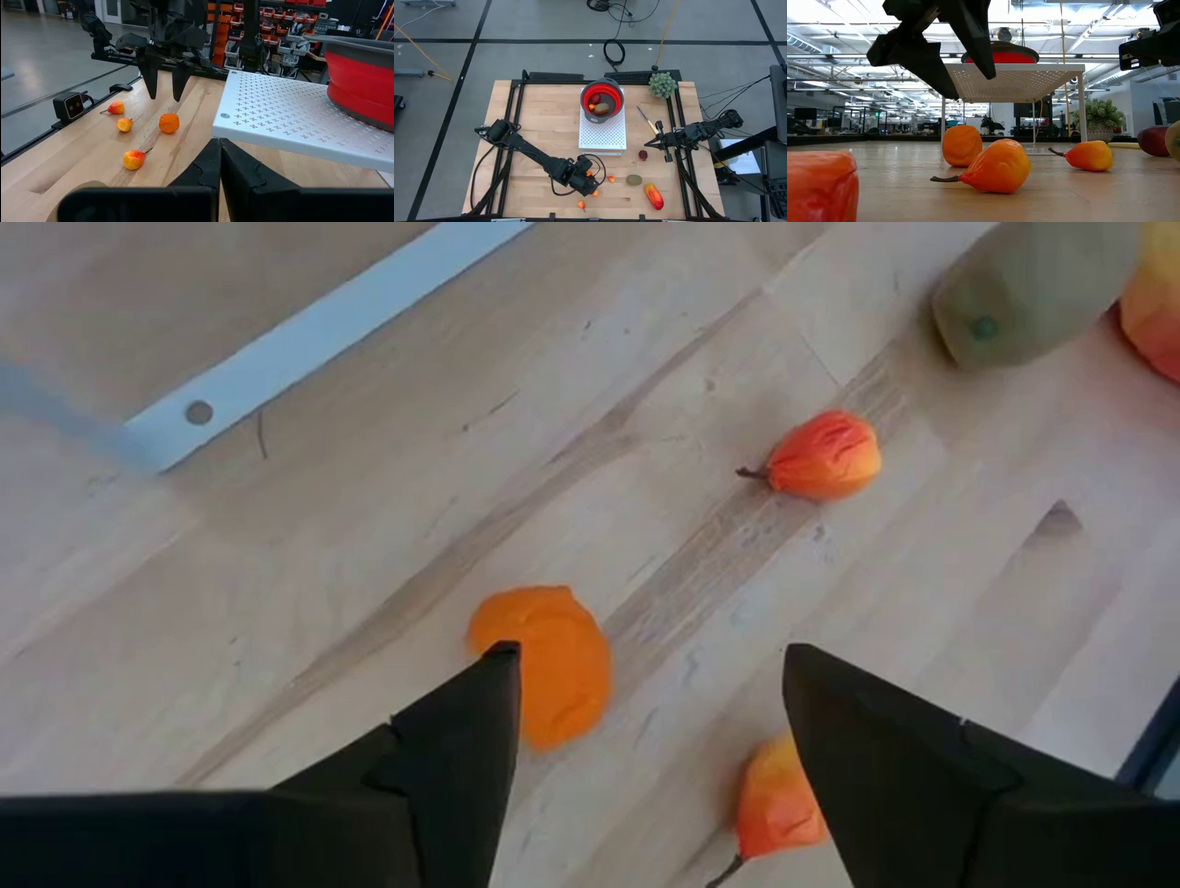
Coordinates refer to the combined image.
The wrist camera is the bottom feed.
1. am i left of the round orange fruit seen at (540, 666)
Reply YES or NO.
NO
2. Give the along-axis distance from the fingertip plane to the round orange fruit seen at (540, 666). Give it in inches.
1.0 inches
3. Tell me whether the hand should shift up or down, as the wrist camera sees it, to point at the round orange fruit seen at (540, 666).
Down
